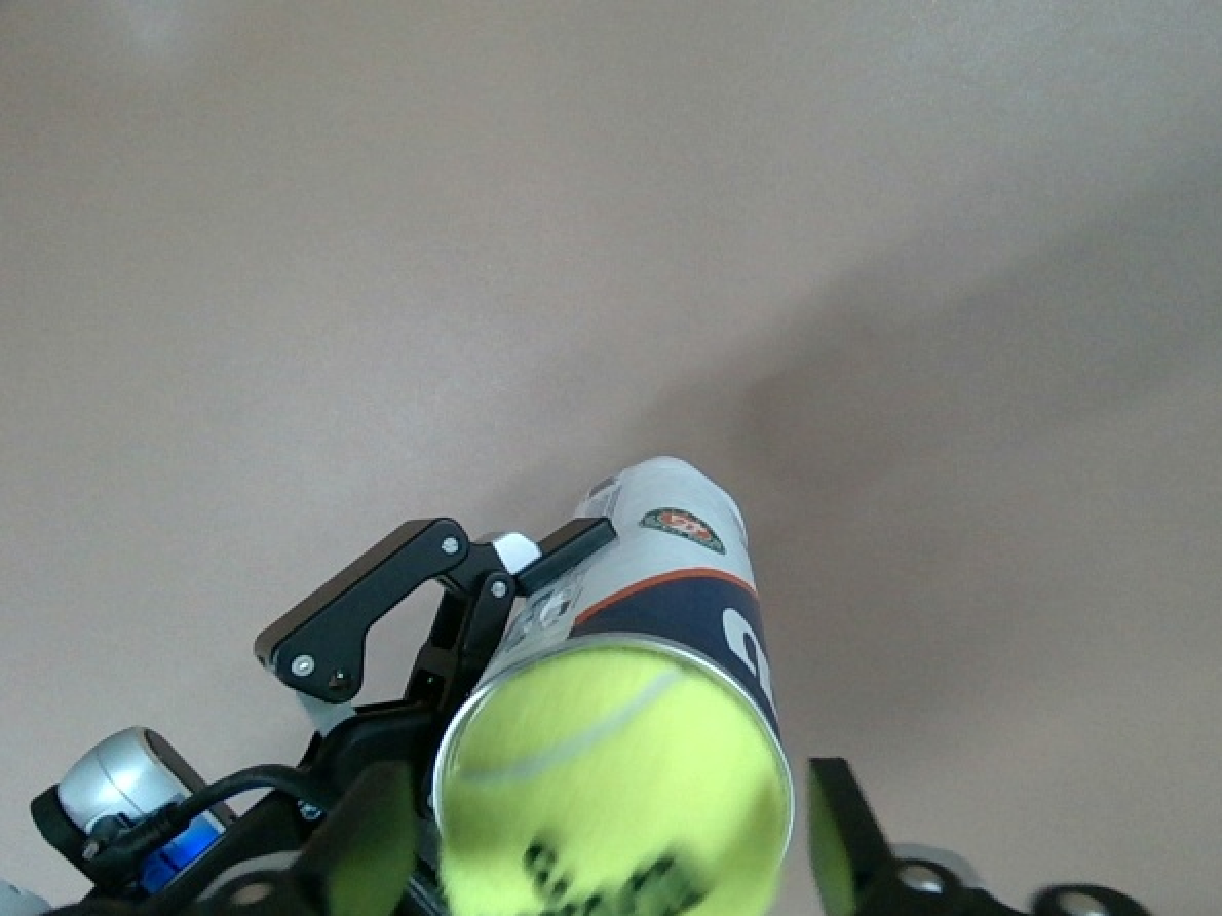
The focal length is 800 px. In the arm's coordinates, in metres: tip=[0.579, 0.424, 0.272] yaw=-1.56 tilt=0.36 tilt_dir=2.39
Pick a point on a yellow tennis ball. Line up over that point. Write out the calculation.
Yellow tennis ball: pixel (617, 824)
Where the gripper would land: (609, 785)
Gap right in the picture ≈ 0.008 m
Gap up in the picture ≈ 0.010 m (measured in the arm's xy plane; from this camera angle, the point appears below the landing spot)
Picture right, in the arm's axes = (cos(yaw), sin(yaw)) = (cos(-1.56), sin(-1.56)) = (0.011, -1.000)
Picture up, in the arm's axes = (-sin(yaw), cos(yaw)) = (1.000, 0.011)
Move = gap right × picture right + gap up × picture up = 0.008 × (0.011, -1.000) + 0.010 × (1.000, 0.011) = (0.010, -0.008) m
New position = tip + move = (0.579, 0.424) + (0.010, -0.008) = (0.589, 0.416) m
Length of the move = √(0.010² + (-0.008)²) = 0.013 m
Lined up before the move (within 0.02 m)? 0.013 < 0.02, so yes
